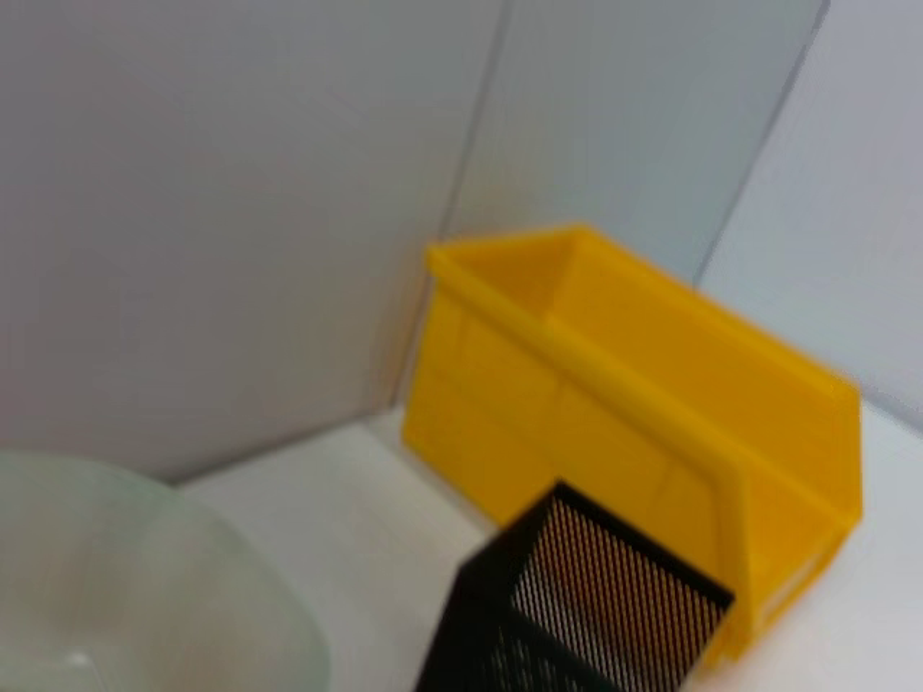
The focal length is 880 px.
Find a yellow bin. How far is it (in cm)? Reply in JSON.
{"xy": [574, 366], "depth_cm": 39.1}
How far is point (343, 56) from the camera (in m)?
0.358
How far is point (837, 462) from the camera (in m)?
0.451
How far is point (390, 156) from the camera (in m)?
0.409
